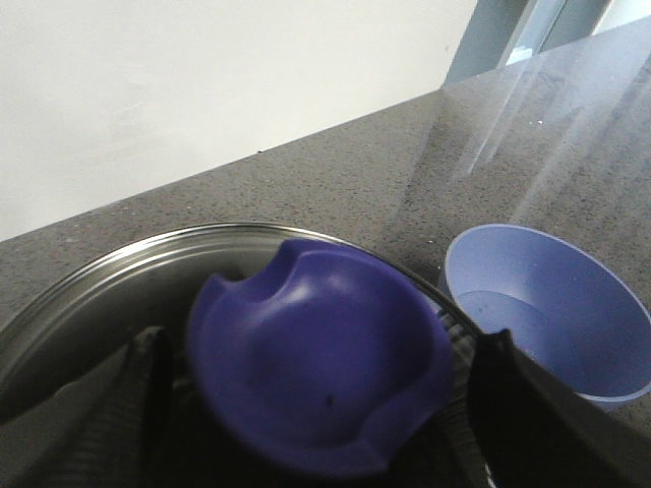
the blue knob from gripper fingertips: 0.3 cm
